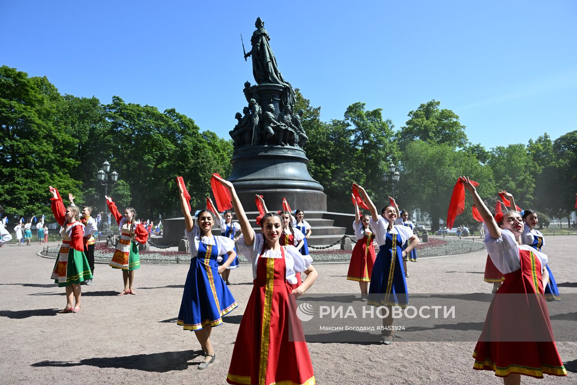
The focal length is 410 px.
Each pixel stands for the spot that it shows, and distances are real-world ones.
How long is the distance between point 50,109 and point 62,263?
40.0 meters

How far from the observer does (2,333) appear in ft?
21.2

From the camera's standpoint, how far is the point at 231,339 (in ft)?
19.8

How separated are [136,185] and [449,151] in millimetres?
37413

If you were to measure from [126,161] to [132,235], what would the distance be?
40.8 m

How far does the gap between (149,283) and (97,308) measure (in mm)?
2998

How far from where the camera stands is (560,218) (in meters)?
63.0

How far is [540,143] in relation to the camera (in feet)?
234

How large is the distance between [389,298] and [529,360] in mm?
2437

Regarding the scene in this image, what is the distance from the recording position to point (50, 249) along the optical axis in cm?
2262

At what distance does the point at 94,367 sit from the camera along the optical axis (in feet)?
16.1

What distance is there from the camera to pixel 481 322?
680 centimetres

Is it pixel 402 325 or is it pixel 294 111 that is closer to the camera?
pixel 402 325

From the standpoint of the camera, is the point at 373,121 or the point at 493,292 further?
the point at 373,121

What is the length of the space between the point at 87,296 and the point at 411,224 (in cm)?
988

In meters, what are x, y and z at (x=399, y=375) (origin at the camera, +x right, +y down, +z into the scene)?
(1.25, 2.06, 4.57)

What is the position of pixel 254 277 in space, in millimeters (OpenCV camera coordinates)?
(-328, 833, 3971)

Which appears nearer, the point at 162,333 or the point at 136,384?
the point at 136,384

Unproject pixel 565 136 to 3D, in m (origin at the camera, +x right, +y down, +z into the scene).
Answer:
(44.75, -9.05, 65.62)

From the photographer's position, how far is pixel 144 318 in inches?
288

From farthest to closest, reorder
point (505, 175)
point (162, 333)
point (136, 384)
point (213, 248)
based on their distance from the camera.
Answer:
point (505, 175), point (162, 333), point (213, 248), point (136, 384)

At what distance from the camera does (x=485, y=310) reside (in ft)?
25.3

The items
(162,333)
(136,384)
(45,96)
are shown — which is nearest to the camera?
(136,384)
